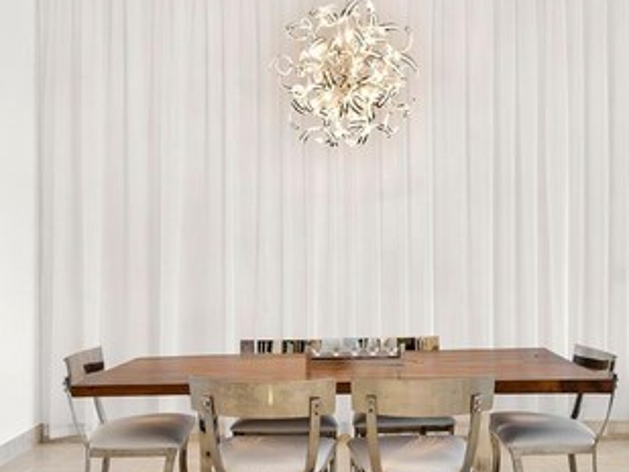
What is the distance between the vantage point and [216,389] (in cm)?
285

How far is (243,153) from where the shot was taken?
558cm

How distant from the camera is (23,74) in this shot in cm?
539

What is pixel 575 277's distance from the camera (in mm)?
5438

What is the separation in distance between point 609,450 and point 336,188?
7.97 feet

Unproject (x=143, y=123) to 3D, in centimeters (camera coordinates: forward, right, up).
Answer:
(558, -113, 74)

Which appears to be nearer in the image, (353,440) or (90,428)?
(353,440)

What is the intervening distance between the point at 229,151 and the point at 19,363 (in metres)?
1.88

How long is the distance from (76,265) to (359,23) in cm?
262

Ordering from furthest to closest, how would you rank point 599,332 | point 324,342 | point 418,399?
point 599,332 > point 324,342 > point 418,399

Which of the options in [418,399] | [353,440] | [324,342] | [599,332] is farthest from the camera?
[599,332]

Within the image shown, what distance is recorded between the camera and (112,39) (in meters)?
5.63

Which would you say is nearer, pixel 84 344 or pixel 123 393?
pixel 123 393

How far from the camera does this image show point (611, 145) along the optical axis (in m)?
5.46

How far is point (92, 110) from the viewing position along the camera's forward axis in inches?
220

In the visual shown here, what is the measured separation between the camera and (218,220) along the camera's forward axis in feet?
18.1

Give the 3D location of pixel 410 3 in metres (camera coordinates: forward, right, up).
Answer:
(5.61, 0.65, 1.57)

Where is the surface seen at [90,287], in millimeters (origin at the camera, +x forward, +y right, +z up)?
(5486, -1468, -347)

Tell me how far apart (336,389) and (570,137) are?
10.5 ft

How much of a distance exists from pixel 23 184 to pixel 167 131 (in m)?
0.97

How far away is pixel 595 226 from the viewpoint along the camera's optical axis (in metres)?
5.43

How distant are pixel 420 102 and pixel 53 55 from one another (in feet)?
8.02

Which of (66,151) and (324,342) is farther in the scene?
(66,151)
